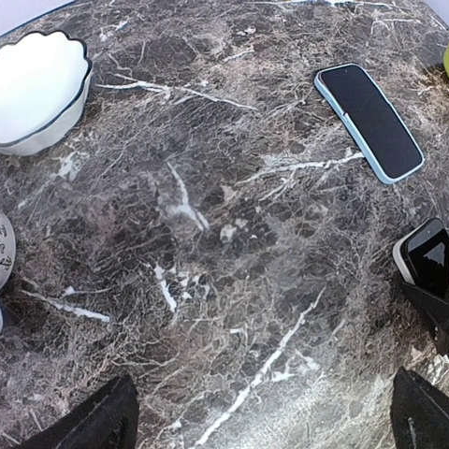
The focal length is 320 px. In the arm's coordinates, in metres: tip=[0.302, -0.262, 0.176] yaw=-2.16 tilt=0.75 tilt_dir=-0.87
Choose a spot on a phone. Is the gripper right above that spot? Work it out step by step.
Phone: pixel (372, 122)
Spot straight below the gripper: (214, 351)
Error right in the image ≈ 0.165 m
Error up in the image ≈ 0.230 m
Image right, in the arm's axes = (cos(yaw), sin(yaw)) = (cos(-2.16), sin(-2.16)) = (-0.556, -0.831)
Image up, in the arm's axes = (-sin(yaw), cos(yaw)) = (0.831, -0.556)
Move = error right · image right + error up · image up = 0.165 · (-0.556, -0.831) + 0.230 · (0.831, -0.556) = (0.099, -0.265) m
Target = tip + move = (0.302, -0.262) + (0.099, -0.265) = (0.401, -0.527) m
Length of the move = √(0.099² + (-0.265)²) = 0.283 m
Lined up (within 0.02 m)? 0.283 ≥ 0.02, so no
